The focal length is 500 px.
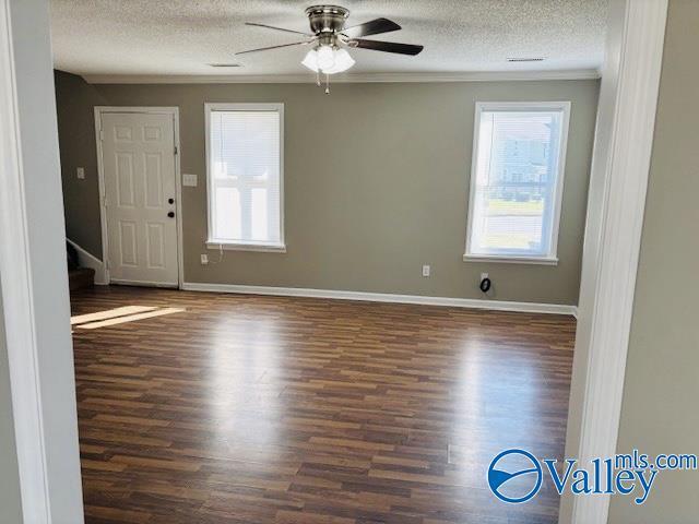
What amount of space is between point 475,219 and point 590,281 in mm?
4384

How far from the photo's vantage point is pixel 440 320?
16.5 feet

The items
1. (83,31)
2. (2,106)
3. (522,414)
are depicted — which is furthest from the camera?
(83,31)

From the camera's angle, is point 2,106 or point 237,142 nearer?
point 2,106

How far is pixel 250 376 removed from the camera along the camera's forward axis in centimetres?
359

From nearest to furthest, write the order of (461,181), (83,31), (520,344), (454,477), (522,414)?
(454,477) < (522,414) < (83,31) < (520,344) < (461,181)

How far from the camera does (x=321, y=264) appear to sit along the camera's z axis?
5.78 meters

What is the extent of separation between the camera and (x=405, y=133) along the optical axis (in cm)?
536

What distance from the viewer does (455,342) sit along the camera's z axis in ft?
14.4

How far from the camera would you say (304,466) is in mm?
2488

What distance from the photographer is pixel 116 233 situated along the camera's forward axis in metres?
6.21

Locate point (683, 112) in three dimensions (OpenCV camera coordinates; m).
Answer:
(0.66, -0.29, 0.98)

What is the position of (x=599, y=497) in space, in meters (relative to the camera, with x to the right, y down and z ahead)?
(0.57, 0.54, 1.14)

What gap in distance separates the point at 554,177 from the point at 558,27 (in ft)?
6.83

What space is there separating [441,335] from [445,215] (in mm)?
1478

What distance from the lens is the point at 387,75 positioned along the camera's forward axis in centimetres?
522

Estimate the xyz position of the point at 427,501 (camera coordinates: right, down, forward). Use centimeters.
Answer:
(35, 108, 224)

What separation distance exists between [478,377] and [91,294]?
4.55 m

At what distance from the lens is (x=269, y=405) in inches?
123

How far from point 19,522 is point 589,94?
17.8ft

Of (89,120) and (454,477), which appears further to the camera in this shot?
(89,120)

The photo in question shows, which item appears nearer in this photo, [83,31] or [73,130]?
[83,31]

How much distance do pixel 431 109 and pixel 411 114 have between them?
0.73 ft
